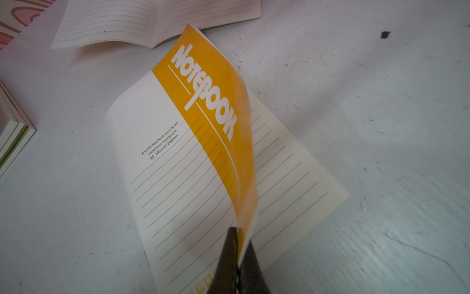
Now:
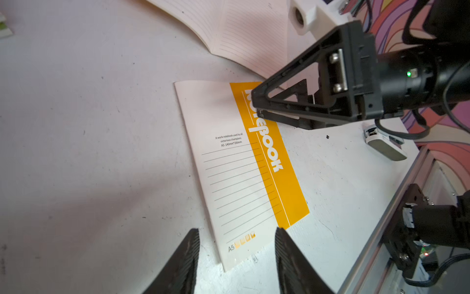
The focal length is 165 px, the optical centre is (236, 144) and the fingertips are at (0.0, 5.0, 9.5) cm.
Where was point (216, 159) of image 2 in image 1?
[147, 180]
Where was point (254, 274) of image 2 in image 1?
out of view
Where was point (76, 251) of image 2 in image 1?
out of view
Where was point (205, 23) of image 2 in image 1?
[132, 23]
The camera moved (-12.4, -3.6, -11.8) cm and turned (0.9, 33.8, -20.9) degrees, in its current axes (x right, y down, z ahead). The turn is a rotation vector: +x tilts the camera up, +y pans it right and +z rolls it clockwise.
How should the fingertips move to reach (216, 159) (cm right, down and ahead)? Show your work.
Match in image 1: (147, 180)
Lens distortion: small
Without the rotation = (147, 180) rotated by (-0.9, -33.8, 20.9) degrees = (-95, 122)
Parallax in x = -95 - 216 = -311 px
Pixels from centre = -95 - 236 = -331 px
Depth = (focal length * move right - pixels from centre * move ahead) / parallax = (165 * (-12.4) - (-331) * (-11.8)) / (-311) = (-2046 - 3905.8) / (-311) = -5951.8 / (-311) = 19.1 cm
Right of the camera = (x - centre x) * depth / focal length = (216 - 236) * 19.1 / 165 = -2.3 cm
Down from the camera = (y - centre y) * depth / focal length = (159 - 144) * 19.1 / 165 = 1.7 cm
Offset = (right, down, depth) - fingertips = (-2.3, 1.7, 19.1) - (0.0, 5.0, 9.5) = (-2.3, -3.3, 9.6) cm
Is that point where the fingertips would close? no
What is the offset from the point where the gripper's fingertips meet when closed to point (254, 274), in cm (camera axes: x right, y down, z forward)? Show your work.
Match in image 1: out of view, so can't triangulate
Depth ~ 17.7 cm
Right of the camera ~ 2.0 cm
Down from the camera ~ 13.0 cm
Offset = (right, down, depth) - fingertips = (2.0, 13.0, 17.7) - (0.0, 5.0, 9.5) = (2.0, 8.0, 8.2) cm
Is that point where the fingertips would close? no
